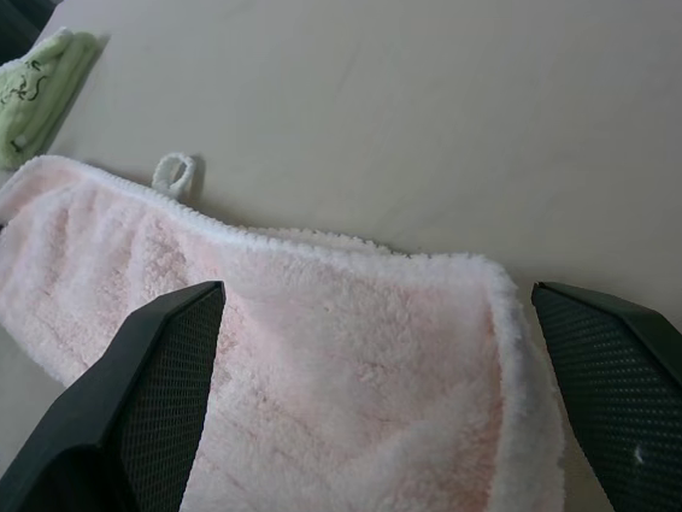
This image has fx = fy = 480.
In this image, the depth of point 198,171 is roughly 10.7in.
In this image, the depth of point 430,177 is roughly 7.2in.
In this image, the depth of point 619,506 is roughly 2.9in.
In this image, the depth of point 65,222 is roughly 11.9in.
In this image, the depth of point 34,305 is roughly 10.7in.
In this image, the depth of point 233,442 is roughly 6.2in.
